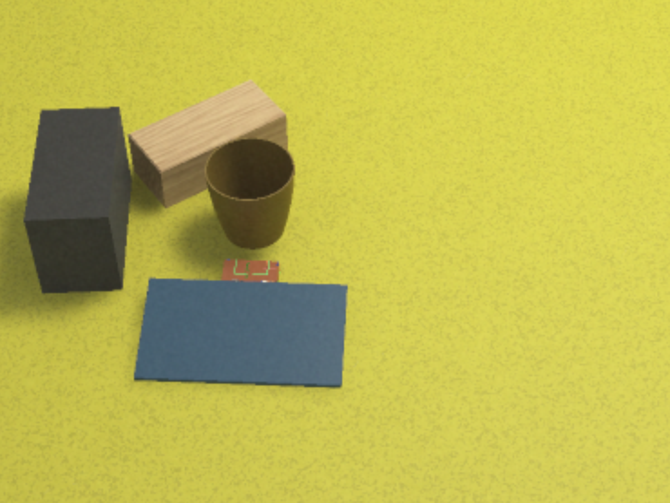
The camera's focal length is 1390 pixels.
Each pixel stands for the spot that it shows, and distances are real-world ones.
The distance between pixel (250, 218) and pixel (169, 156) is 3.9 inches.
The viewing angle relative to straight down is 42 degrees.
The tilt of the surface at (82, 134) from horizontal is 0 degrees.
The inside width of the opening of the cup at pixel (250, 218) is 2.7 inches.
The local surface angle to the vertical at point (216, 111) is 90 degrees.
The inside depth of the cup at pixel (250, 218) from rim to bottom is 2.5 inches.
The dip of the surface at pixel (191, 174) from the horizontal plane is 90 degrees.
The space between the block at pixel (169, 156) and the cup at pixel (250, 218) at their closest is 1.0 inches.
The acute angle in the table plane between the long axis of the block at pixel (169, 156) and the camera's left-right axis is 34 degrees.
